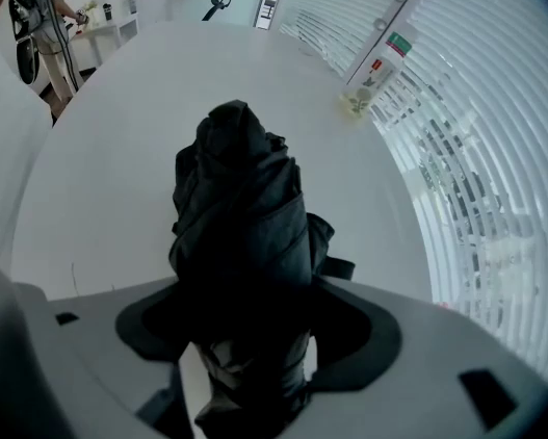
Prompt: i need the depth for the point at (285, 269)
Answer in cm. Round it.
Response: 7 cm

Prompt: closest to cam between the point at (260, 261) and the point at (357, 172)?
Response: the point at (260, 261)

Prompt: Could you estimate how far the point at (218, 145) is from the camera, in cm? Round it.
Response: 6 cm

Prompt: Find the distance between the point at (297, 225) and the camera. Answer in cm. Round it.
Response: 8 cm

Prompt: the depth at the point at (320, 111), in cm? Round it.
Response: 25 cm

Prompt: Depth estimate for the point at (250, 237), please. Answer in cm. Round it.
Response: 6 cm

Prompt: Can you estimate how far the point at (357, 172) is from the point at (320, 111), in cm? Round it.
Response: 13 cm

